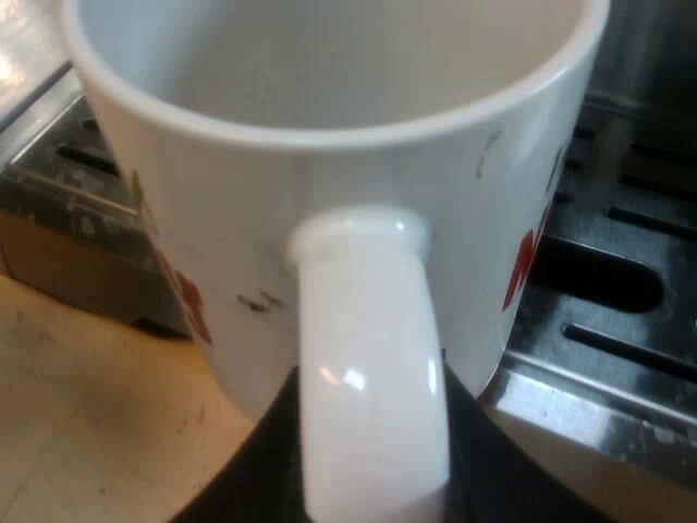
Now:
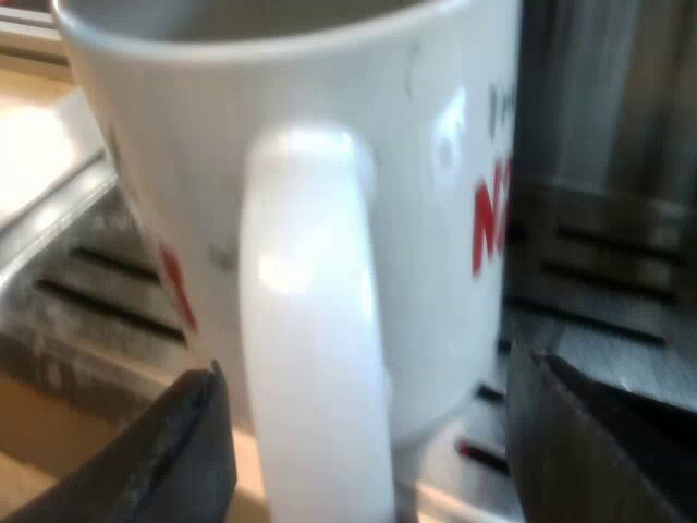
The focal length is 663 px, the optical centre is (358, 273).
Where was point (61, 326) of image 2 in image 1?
[87, 185]
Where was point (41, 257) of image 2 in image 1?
[60, 129]
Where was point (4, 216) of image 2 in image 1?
[18, 92]
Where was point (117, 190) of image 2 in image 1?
hidden
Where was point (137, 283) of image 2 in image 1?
hidden
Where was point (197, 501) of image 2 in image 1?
on the gripper
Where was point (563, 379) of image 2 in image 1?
on the gripper
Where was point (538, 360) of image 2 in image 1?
on the gripper
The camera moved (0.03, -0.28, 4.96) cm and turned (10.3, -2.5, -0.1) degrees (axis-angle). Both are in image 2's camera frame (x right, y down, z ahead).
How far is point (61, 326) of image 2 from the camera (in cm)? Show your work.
Match in image 1: (87, 185)
Lens distortion: small
With the camera's turn undone = (87, 185) rotated by (-10.3, 2.5, 0.1) degrees = (122, 305)
Parallax in x = 122 - 61 = 61 px
Pixels from centre = 122 - 358 = -236 px
Depth = (focal length · move right - pixels from centre · move ahead) / parallax = (663 · 0.03 - (-236) · 4.96) / 61 = (19.89 - (-1170.56)) / 61 = 1190.45 / 61 = 19.5 cm
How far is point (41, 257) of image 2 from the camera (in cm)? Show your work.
Match in image 1: (60, 129)
Lens distortion: small
With the camera's turn undone = (60, 129) rotated by (-10.3, 2.5, 0.1) degrees = (100, 251)
Parallax in x = 100 - 41 = 59 px
Pixels from centre = 100 - 358 = -258 px
Depth = (focal length · move right - pixels from centre · move ahead) / parallax = (663 · 0.03 - (-258) · 4.96) / 59 = (19.89 - (-1279.68)) / 59 = 1299.57 / 59 = 22.0 cm
